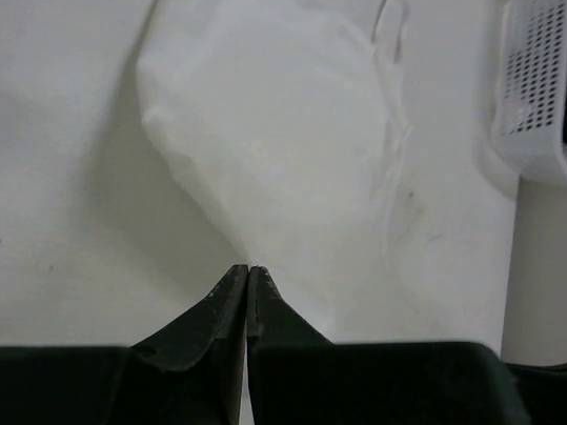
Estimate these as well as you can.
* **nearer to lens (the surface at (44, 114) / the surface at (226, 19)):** The surface at (44, 114)
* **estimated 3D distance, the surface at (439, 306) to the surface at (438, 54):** 336 millimeters
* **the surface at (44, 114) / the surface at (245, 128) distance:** 149 millimeters
